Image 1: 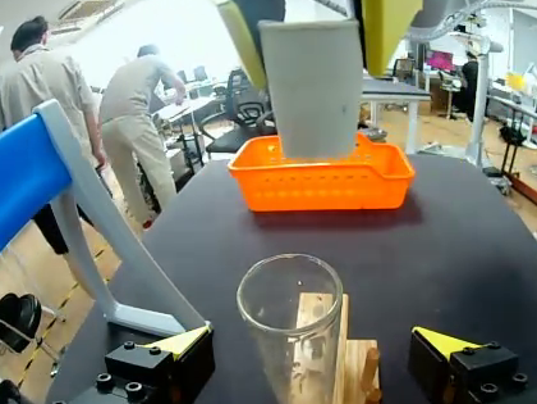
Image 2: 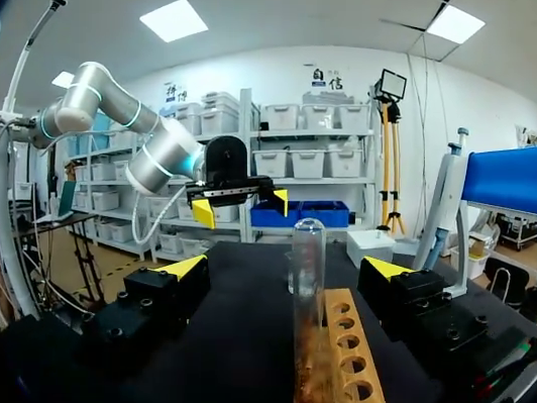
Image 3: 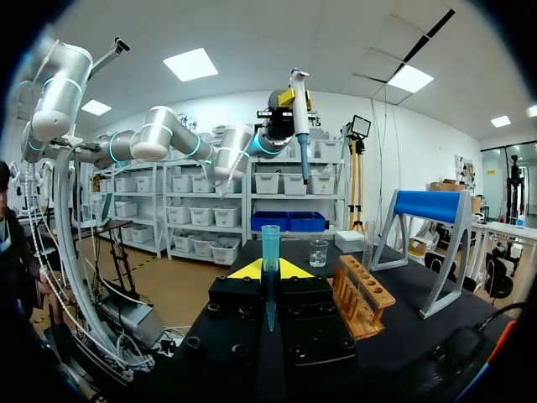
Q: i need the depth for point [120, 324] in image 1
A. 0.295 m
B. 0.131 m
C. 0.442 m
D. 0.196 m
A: A
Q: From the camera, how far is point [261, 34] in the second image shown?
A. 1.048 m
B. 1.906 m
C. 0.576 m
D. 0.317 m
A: B
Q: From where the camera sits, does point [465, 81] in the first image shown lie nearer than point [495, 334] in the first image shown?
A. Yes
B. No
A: B
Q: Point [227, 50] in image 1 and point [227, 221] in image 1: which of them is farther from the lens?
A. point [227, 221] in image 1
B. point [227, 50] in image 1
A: B
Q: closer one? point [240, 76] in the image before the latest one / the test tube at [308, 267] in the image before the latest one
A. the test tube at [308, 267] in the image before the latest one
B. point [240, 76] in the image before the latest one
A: A
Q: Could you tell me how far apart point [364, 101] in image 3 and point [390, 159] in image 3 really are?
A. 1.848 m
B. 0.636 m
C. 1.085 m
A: C
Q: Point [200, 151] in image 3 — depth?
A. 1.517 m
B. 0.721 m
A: B
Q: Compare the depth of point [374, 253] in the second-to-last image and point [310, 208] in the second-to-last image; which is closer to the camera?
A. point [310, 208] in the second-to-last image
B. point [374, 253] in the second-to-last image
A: B
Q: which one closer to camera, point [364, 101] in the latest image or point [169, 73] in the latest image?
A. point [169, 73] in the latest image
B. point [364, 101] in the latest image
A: A
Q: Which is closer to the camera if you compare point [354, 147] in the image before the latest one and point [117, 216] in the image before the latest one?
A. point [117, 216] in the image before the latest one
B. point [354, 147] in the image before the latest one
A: B
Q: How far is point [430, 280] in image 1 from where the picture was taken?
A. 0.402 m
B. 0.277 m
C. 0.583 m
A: B
